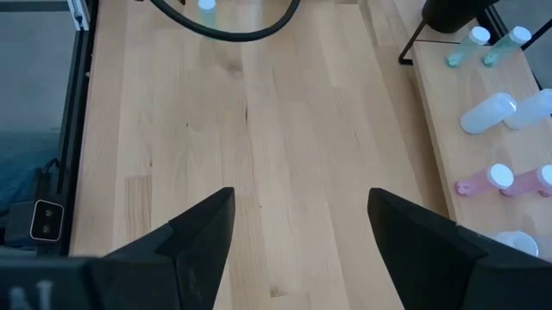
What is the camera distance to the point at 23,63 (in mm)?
431

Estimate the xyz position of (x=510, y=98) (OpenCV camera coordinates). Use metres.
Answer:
(0.297, -0.070, 0.354)

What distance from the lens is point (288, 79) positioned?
0.462m

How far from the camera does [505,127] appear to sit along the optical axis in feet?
1.351

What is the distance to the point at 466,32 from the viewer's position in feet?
1.771

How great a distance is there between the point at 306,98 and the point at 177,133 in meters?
0.206

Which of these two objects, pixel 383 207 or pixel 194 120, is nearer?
pixel 383 207

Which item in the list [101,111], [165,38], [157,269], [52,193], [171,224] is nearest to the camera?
[157,269]

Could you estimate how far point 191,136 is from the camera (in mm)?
408

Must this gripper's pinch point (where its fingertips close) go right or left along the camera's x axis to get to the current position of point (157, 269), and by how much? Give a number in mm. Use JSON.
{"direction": "left", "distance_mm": 33}

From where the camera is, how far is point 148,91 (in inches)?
16.83

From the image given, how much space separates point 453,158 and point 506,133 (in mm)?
103

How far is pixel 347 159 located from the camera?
0.419 m

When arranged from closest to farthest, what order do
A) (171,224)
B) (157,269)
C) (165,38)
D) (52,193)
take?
(157,269) < (171,224) < (52,193) < (165,38)

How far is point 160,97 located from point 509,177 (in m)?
0.464

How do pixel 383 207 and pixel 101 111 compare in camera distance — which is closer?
pixel 383 207

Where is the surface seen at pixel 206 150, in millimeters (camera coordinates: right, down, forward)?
(-101, -5, 402)

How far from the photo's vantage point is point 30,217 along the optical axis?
0.298 metres

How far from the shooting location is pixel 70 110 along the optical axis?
0.400m

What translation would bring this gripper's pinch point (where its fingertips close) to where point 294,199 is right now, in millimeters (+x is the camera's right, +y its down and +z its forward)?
(14, 45, 280)

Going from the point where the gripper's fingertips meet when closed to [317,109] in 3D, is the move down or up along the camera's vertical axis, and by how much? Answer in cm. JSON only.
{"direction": "up", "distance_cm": 8.8}

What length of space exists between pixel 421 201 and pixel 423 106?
0.471 feet

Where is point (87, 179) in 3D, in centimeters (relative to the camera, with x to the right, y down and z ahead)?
(-25.3, 3.4, 37.1)

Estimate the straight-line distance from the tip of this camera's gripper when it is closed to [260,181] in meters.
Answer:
0.287

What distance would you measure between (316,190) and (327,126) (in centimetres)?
10.5

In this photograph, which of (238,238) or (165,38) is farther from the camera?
(165,38)

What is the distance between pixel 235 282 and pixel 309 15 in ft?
1.527
